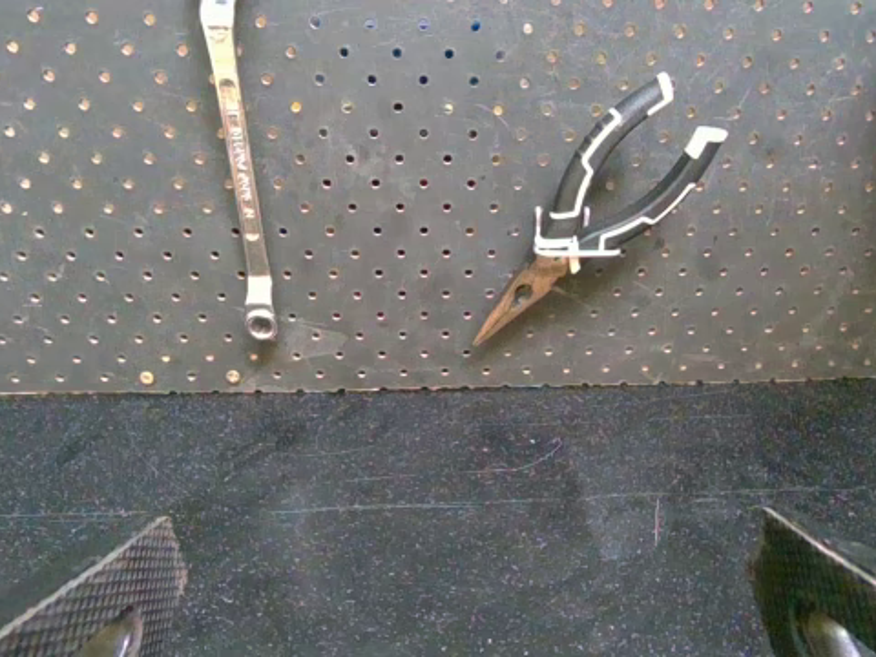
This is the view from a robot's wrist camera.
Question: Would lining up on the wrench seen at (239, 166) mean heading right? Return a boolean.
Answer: false

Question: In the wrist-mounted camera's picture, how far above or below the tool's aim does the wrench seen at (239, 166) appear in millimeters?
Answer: up 15 millimetres

